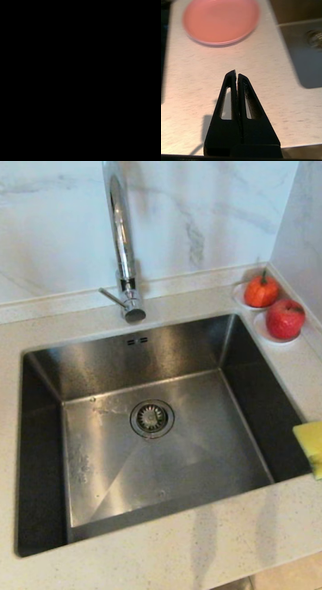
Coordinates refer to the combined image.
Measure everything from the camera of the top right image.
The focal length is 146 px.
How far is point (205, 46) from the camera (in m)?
0.364
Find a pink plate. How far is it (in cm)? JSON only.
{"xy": [220, 21], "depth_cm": 40.3}
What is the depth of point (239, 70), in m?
0.325
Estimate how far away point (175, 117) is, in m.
0.295
